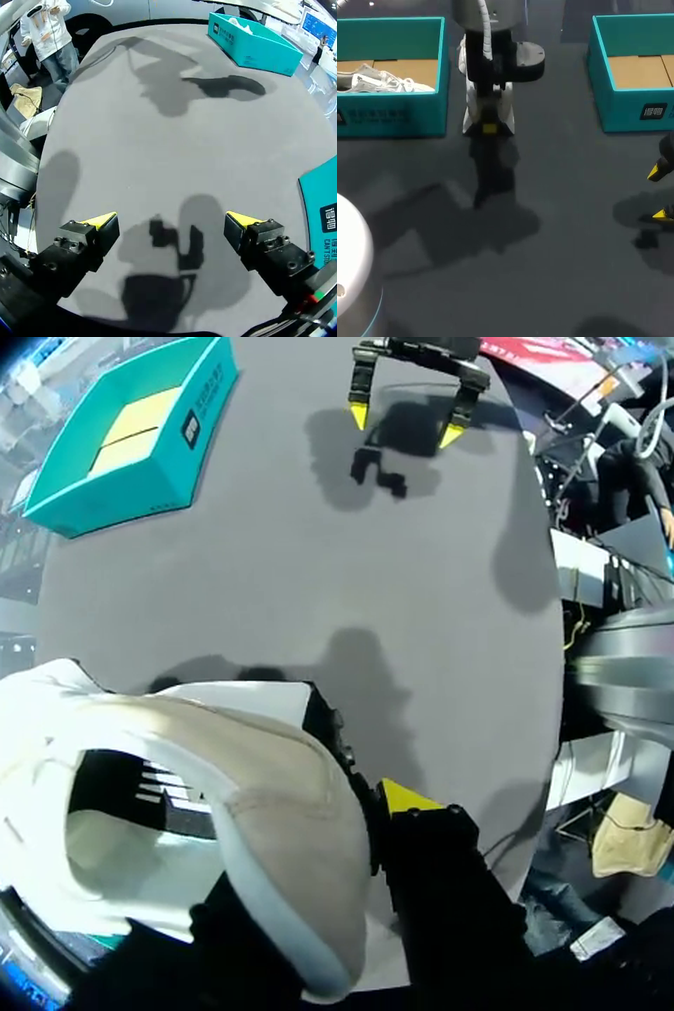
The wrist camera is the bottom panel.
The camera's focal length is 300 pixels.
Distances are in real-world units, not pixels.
| spatial distance the spot at pixel (591, 747) to the spot at pixel (592, 795) | 94.5 cm |
| greater camera distance (the spot at pixel (514, 730), the spot at pixel (592, 795)) | the spot at pixel (592, 795) |
| viewer distance to the spot at pixel (591, 747) | 64.1 cm |
| estimated depth of the spot at pixel (482, 555) | 38.5 cm |
| distance between the spot at pixel (332, 658) and the spot at pixel (482, 555) | 27.4 cm |
| estimated depth of the spot at pixel (332, 658) | 38.0 cm |
| depth reading for the spot at pixel (201, 672) | 37.1 cm |
